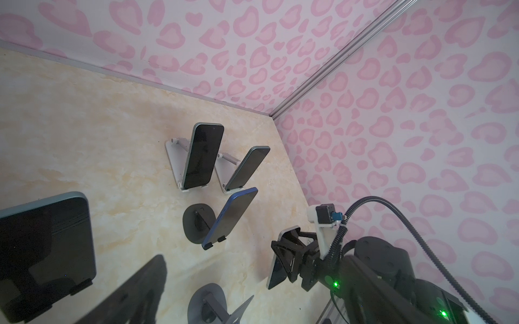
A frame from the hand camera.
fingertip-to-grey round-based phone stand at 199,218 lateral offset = left 124 millimetres
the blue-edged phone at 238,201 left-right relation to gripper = left
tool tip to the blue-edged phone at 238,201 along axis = 189 millimetres
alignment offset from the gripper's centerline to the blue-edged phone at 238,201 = left 26 millimetres, down 113 millimetres
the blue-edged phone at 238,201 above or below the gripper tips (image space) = above
